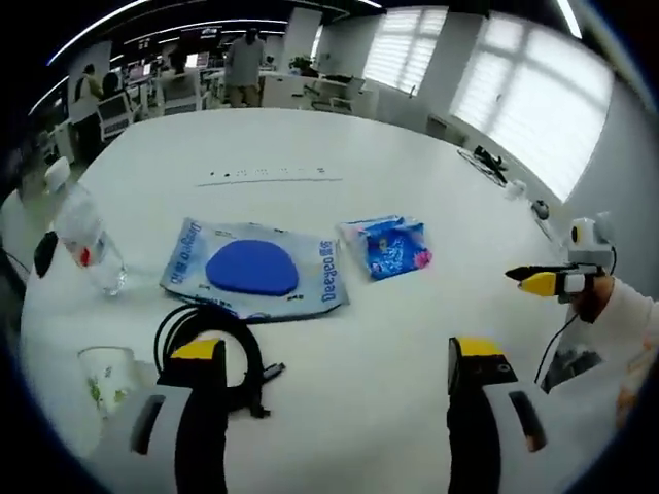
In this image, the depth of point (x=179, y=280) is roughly 7.8 inches.
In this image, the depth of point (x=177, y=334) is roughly 6.4 inches.
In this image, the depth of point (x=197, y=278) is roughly 8.2 inches.
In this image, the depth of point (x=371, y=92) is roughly 104.1 inches.
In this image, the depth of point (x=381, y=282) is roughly 11.4 inches.
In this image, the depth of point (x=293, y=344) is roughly 8.1 inches.
